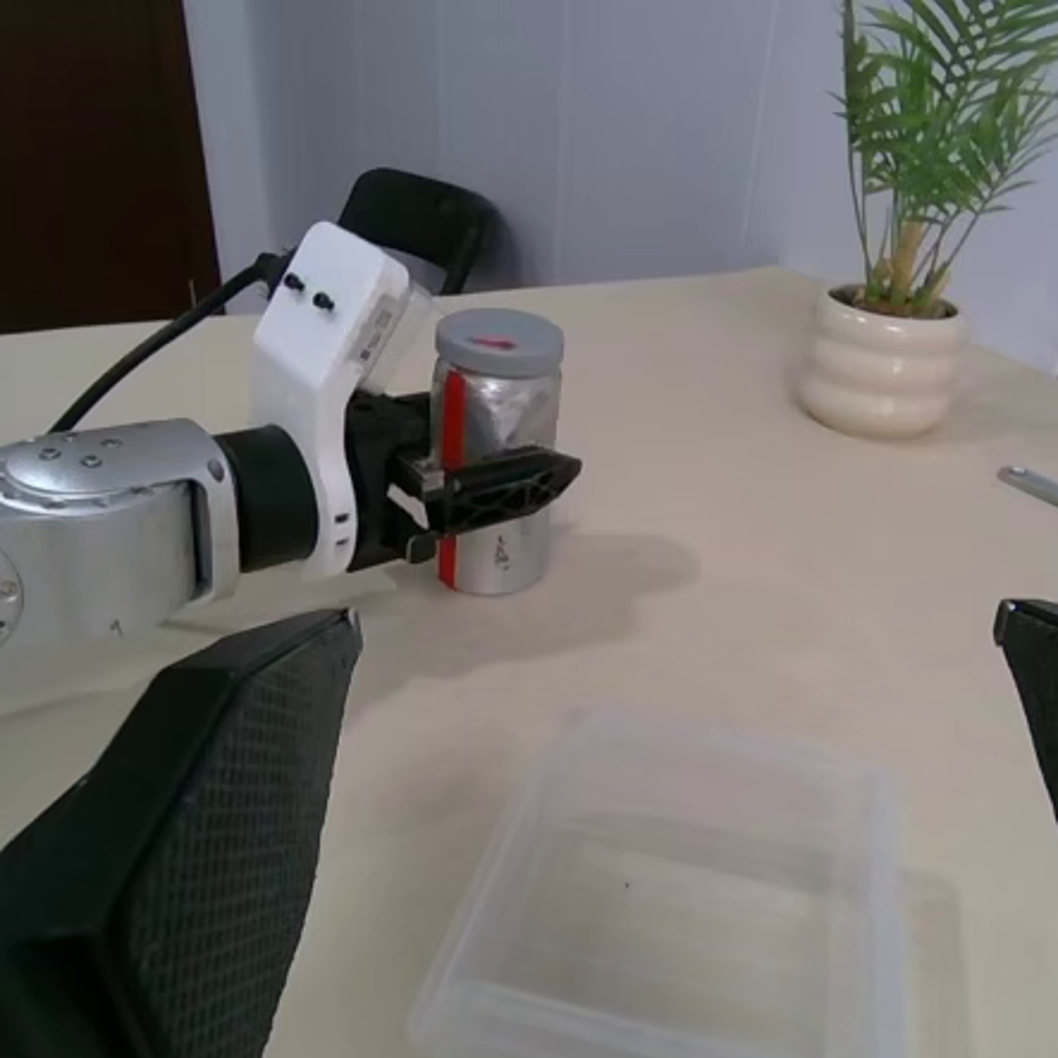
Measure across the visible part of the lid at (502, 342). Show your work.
True size ~ 4.6 cm
Opposite edges: (438, 342), (562, 342)
Apparent size = 562 - 438 = 124 px
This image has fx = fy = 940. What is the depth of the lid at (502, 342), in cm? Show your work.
Depth = focal length * true size / apparent size = 940 * 4.6 / 124 = 34.9 cm
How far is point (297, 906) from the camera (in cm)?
8.3
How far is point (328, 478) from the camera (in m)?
0.281
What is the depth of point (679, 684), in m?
0.343
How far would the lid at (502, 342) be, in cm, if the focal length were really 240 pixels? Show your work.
Depth = focal length * true size / apparent size = 240 * 4.6 / 124 = 8.9 cm
